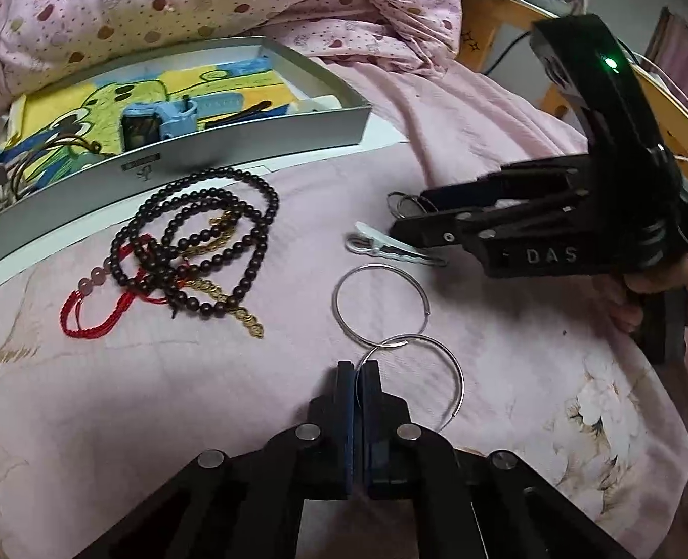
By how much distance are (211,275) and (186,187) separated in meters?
0.07

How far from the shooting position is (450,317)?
141 millimetres

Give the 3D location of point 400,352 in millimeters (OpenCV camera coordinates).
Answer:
(23, 30, 125)

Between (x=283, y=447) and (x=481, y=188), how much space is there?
170 mm

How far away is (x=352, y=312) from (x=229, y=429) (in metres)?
0.07

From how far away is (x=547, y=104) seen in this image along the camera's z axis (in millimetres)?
389

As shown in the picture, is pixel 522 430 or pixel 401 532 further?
pixel 522 430

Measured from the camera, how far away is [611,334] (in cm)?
15.4

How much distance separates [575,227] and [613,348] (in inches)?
5.02

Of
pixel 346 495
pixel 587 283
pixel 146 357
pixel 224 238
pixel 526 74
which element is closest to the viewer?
pixel 346 495

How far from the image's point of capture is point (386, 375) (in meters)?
0.12

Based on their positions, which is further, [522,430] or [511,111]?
[511,111]

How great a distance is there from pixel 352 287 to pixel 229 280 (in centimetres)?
5.6

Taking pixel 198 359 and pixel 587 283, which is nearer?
pixel 198 359

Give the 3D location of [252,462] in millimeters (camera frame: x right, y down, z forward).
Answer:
(-24, 47, 68)

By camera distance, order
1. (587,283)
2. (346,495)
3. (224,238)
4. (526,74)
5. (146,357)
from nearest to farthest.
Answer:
(346,495)
(146,357)
(224,238)
(587,283)
(526,74)

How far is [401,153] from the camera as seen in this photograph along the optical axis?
0.23m

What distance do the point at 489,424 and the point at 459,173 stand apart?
0.18 metres

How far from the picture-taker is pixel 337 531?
7.7cm

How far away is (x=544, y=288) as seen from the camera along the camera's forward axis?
0.543ft

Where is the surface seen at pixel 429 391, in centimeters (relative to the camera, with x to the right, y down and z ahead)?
(3.4, 4.5, 11.6)

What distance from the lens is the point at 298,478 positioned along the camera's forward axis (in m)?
0.06

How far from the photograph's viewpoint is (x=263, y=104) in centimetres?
22.0
